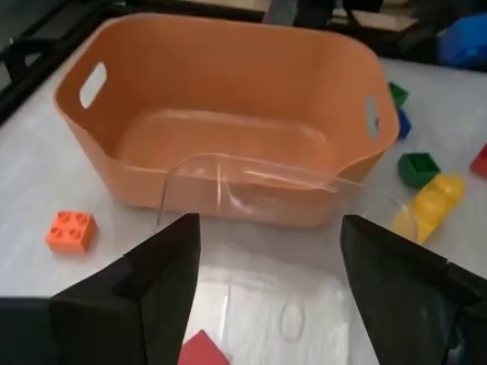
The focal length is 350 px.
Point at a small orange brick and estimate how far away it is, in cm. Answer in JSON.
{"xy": [71, 231], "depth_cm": 30.9}
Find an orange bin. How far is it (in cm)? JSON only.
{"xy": [226, 126], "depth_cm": 43.9}
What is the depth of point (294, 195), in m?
0.284
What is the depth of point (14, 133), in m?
0.416
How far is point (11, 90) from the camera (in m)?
0.451
